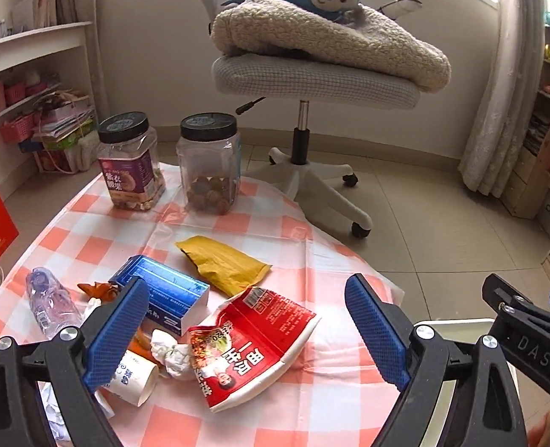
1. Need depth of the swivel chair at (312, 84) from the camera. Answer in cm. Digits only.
41.7
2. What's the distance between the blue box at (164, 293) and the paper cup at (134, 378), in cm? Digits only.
11.4
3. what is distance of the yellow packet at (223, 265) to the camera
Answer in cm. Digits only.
34.9
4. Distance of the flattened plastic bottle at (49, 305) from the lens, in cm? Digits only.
20.2
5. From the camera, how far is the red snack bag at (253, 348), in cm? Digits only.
24.5
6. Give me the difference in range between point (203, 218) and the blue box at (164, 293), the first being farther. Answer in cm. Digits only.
16.2
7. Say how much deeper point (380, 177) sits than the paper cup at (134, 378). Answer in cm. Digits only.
95.9
